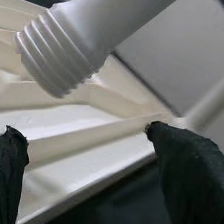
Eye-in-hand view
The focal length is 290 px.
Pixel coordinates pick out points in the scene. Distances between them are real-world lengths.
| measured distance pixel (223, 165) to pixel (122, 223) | 21 cm |
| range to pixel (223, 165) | 8 cm |
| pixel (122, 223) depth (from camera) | 27 cm |
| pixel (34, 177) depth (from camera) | 22 cm |
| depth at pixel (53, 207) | 21 cm |
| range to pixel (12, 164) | 8 cm |
